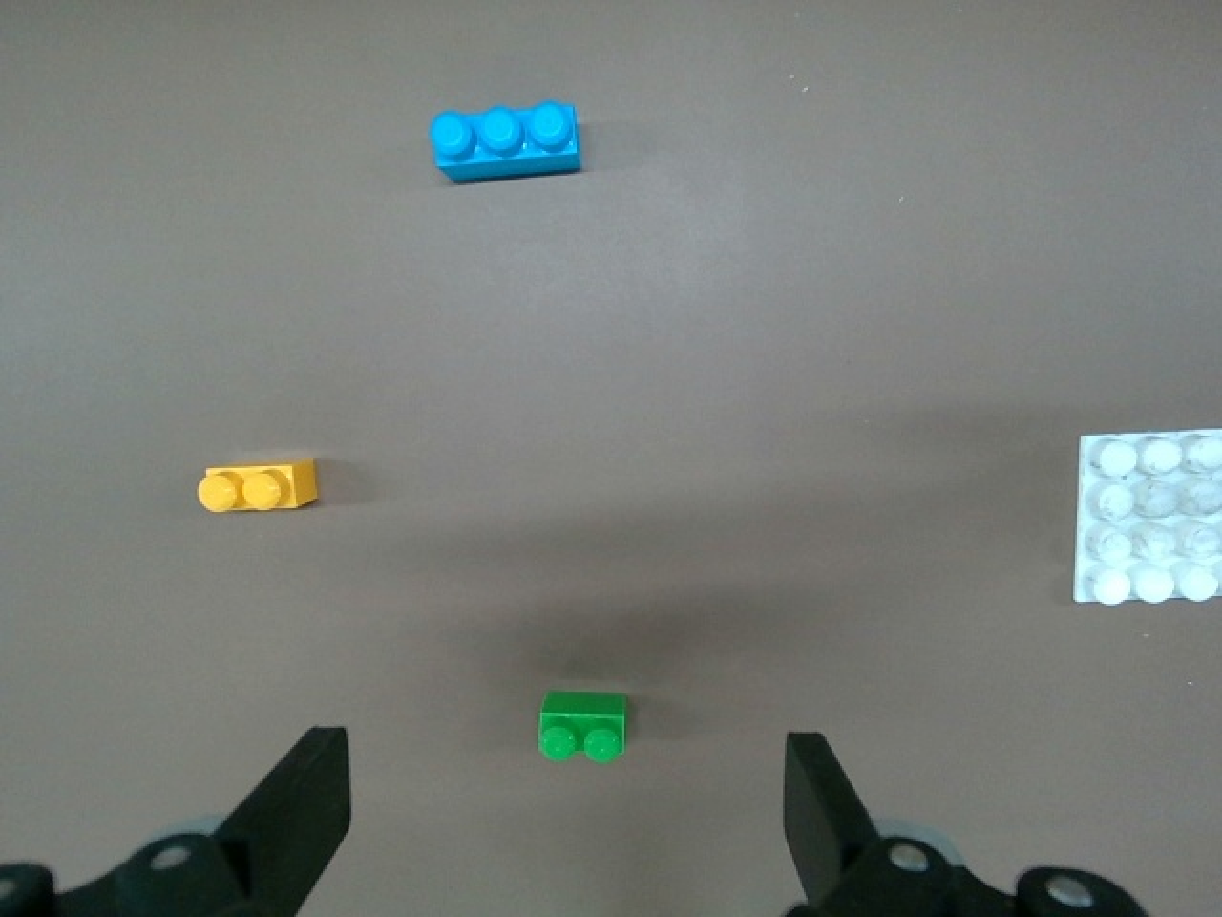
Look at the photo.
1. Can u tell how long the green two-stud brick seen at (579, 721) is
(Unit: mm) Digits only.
62
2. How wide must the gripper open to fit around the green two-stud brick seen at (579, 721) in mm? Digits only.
44
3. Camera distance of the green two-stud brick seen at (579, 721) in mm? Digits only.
537
